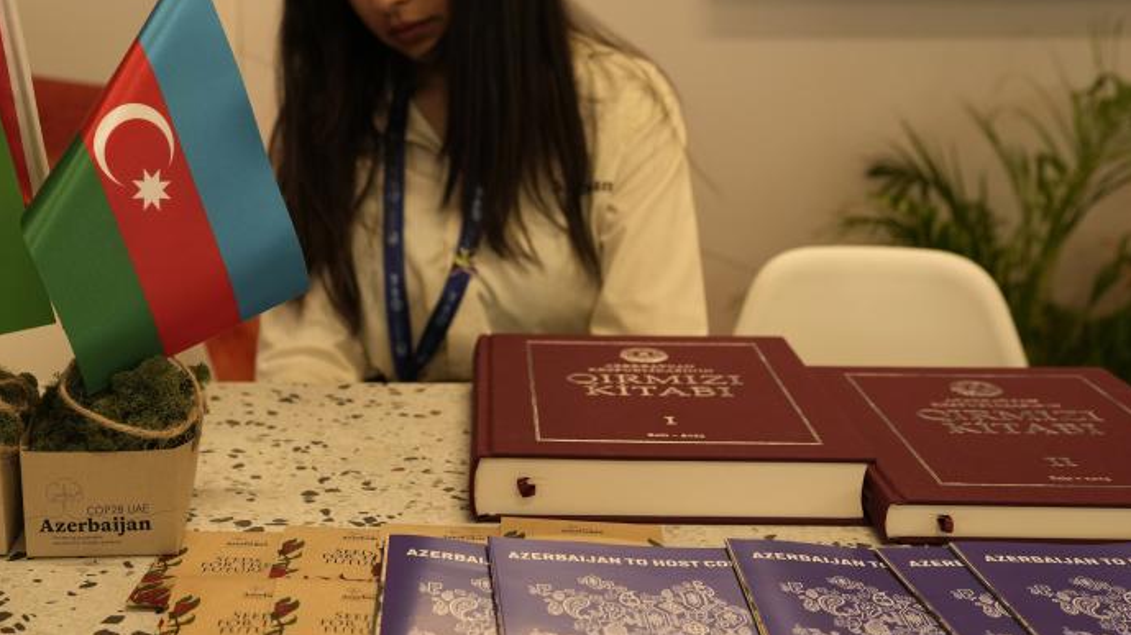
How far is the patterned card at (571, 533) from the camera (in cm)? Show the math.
Edges: (499, 527), (664, 535)
True size ≈ 12.1 cm
Size in pixels = √((664 - 499)² + (535 - 527)²) = 165 px
Focal length ≈ 1240 px
Depth = focal length · true size / size in pixels = 1240 · 12.1 / 165 = 90.9 cm
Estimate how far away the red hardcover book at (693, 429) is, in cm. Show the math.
Edges: (468, 429), (863, 434)
True size ≈ 30.3 cm
Size in pixels = √((863 - 468)² + (434 - 429)²) = 395 px
Depth = focal length · true size / size in pixels = 1240 · 30.3 / 395 = 95.1 cm
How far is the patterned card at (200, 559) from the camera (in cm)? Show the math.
Edges: (127, 600), (284, 538)
True size ≈ 11.7 cm
Size in pixels = √((284 - 127)² + (600 - 538)²) = 169 px
Depth = focal length · true size / size in pixels = 1240 · 11.7 / 169 = 85.8 cm
